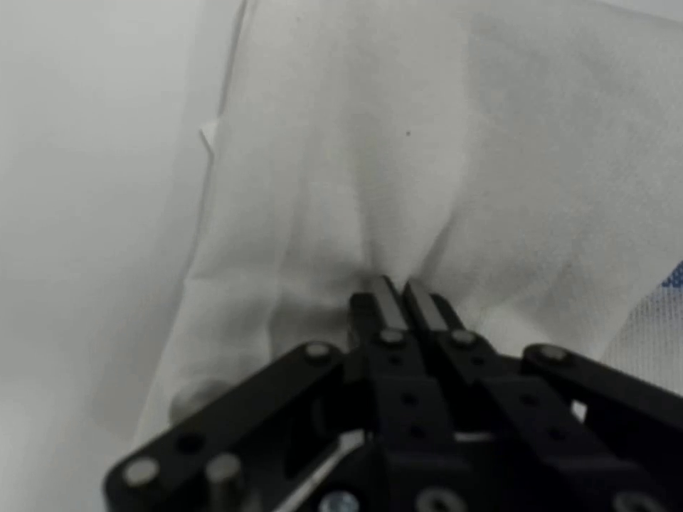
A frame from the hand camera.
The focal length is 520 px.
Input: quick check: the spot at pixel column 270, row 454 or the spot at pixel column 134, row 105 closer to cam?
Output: the spot at pixel column 270, row 454
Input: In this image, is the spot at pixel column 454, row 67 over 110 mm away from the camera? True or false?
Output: true
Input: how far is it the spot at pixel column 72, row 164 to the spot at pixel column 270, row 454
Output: 131 mm
